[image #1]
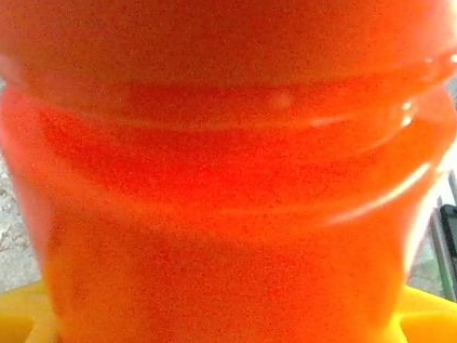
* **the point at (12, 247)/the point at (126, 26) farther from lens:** the point at (12, 247)
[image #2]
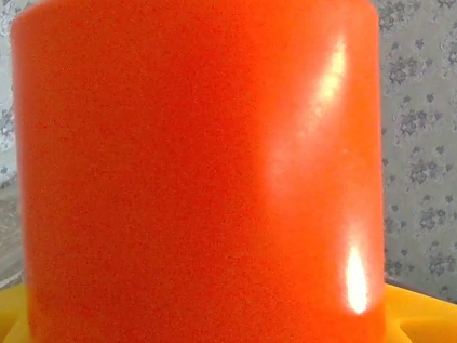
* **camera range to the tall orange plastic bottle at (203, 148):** 4.8 cm
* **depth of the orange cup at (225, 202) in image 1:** 4.6 cm
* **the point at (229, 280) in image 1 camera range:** 4.7 cm
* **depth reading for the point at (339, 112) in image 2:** 5.3 cm
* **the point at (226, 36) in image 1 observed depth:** 3.8 cm
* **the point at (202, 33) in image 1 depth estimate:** 3.8 cm
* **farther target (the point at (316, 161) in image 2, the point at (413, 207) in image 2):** the point at (413, 207) in image 2
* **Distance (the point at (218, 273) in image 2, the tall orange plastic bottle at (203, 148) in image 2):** 1.4 cm
